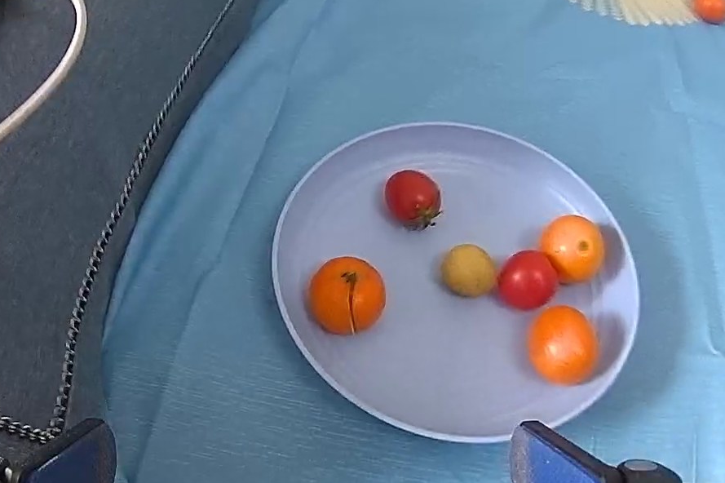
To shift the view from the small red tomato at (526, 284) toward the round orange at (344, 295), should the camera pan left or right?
left

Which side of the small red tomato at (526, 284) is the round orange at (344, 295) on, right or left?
left

